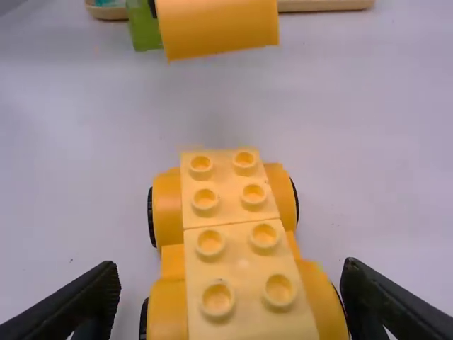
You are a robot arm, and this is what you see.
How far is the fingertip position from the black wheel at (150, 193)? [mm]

47 mm.

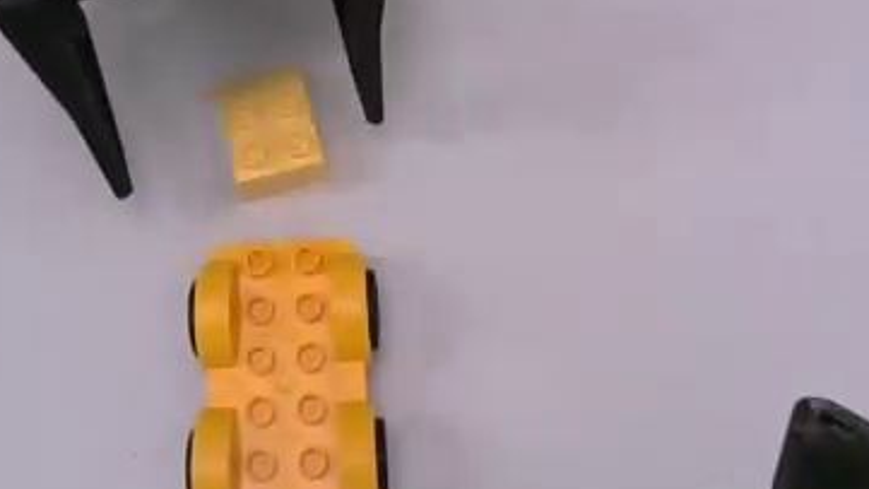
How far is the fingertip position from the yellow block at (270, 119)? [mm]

249 mm.

